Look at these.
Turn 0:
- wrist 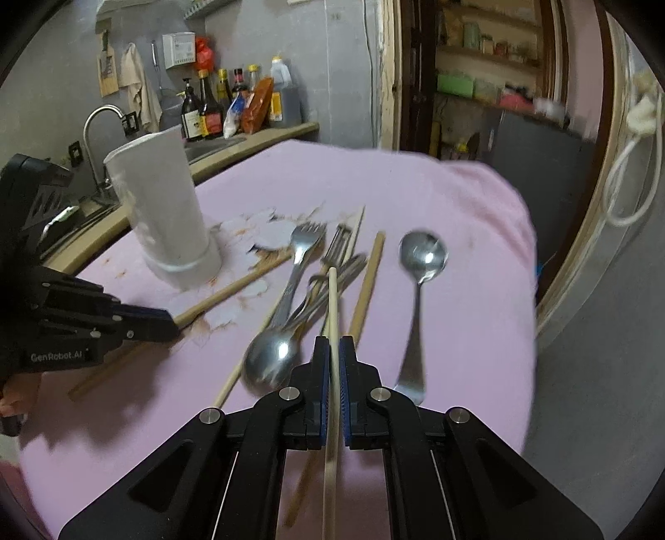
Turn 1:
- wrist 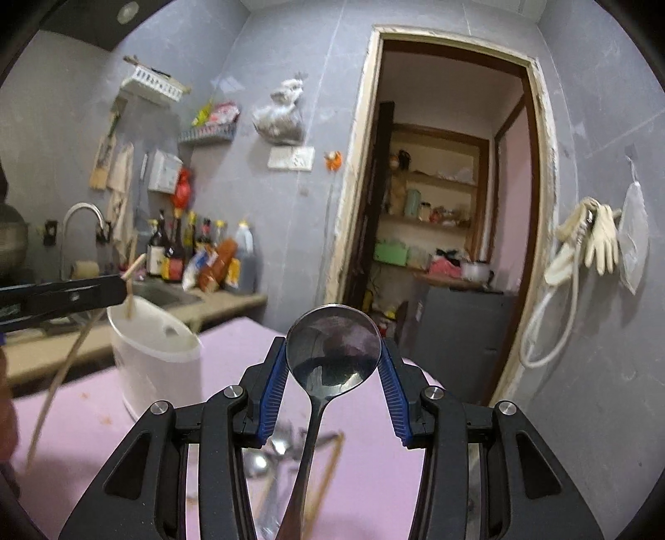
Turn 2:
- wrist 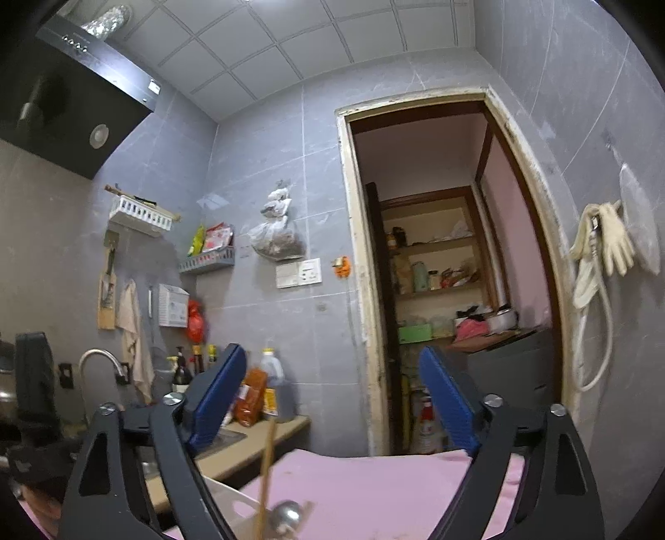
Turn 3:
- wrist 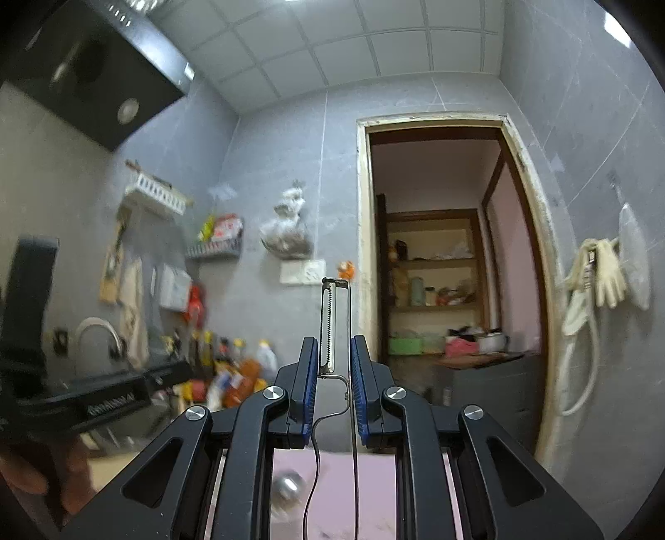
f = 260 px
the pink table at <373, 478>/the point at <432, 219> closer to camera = pink table at <373, 478>
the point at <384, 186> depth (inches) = 81.2
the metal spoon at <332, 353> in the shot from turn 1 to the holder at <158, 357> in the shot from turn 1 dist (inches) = 6.1
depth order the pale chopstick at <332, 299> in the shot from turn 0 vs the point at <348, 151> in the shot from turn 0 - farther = point at <348, 151> in the shot from turn 0
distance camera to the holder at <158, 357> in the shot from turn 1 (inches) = 6.5
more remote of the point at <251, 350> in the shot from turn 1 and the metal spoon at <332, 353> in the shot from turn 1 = point at <251, 350> in the shot from turn 1
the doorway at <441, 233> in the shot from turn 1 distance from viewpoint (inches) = 76.5
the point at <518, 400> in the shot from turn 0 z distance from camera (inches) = 4.4
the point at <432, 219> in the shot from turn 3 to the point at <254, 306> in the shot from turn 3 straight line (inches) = 68.5
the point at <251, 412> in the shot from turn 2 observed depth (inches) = 27.4
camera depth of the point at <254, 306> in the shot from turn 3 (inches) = 37.4
